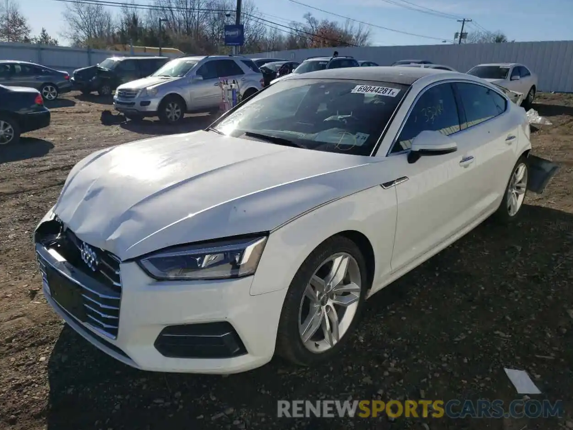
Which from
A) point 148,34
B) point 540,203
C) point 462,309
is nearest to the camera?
point 462,309

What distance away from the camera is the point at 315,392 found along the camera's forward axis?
2.42 m

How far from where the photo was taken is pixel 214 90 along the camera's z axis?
40.5 feet

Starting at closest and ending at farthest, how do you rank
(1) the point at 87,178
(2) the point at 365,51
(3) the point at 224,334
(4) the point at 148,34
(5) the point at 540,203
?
(3) the point at 224,334 → (1) the point at 87,178 → (5) the point at 540,203 → (2) the point at 365,51 → (4) the point at 148,34

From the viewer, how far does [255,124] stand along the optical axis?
354 cm

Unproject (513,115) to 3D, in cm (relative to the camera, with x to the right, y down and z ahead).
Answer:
(232, -102, 455)

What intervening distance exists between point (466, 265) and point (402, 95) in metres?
1.67

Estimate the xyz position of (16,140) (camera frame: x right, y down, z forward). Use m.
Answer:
(-5.29, -1.46, 8.69)

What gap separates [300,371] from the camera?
8.43 feet

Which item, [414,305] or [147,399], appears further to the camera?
[414,305]

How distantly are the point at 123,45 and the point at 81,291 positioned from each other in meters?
59.2

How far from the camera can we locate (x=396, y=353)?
274 cm

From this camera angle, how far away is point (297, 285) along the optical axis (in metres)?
2.23

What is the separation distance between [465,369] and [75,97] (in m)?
19.5

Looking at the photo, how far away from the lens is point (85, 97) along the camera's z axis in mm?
18405

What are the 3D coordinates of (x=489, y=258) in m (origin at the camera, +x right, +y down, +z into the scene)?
(1.85, 0.40, 4.04)

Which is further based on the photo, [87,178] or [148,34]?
[148,34]

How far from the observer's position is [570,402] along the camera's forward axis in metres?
2.39

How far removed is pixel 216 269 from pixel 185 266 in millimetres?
140

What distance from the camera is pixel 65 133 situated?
10.2 metres

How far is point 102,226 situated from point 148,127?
32.0 ft

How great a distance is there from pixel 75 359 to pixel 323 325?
148 centimetres

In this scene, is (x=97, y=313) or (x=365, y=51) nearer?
(x=97, y=313)
